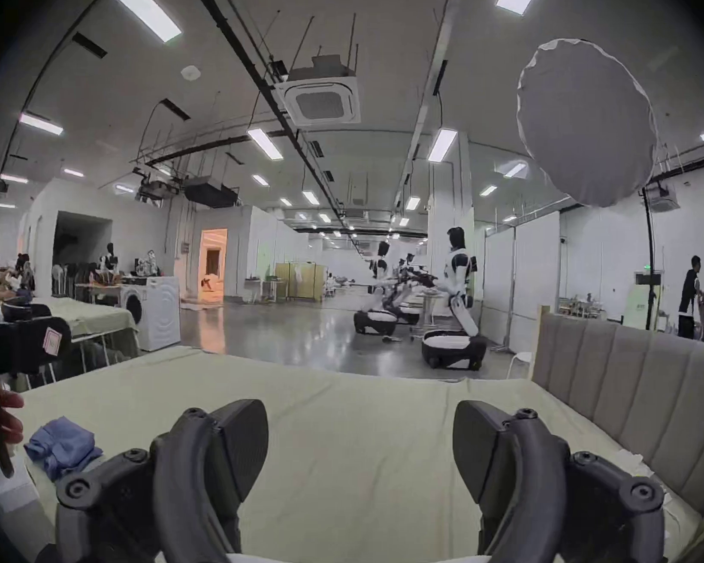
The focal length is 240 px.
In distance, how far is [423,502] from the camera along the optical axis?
13.23 inches

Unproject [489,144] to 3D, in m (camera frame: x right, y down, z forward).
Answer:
(3.843, -3.983, 5.546)

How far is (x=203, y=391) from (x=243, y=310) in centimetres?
549.2

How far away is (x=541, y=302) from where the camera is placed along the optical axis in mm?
2205

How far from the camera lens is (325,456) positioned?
49.6 cm

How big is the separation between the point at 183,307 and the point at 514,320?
704.6 cm

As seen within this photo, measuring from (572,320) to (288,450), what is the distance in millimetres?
1108

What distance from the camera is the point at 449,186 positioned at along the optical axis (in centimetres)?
568.1

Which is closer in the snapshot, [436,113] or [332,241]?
[436,113]

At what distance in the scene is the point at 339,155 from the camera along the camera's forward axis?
7148 millimetres

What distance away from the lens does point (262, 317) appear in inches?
199.57

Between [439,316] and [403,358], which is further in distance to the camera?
[439,316]

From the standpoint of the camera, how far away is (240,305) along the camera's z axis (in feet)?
21.24

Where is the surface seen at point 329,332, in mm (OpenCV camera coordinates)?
(-386, 879, 4095)

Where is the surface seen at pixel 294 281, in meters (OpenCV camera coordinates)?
(-1.923, -0.011, 8.072)

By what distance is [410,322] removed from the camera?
4.77 m

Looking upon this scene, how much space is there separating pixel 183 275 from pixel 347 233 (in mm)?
5686

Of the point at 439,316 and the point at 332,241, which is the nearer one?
the point at 439,316

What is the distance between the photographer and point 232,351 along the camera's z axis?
106.37 inches

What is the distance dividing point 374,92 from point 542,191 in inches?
264.81

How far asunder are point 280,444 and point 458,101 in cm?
623.6

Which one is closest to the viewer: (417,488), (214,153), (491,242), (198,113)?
(417,488)

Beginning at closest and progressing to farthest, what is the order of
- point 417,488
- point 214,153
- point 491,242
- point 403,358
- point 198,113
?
point 417,488, point 403,358, point 491,242, point 198,113, point 214,153
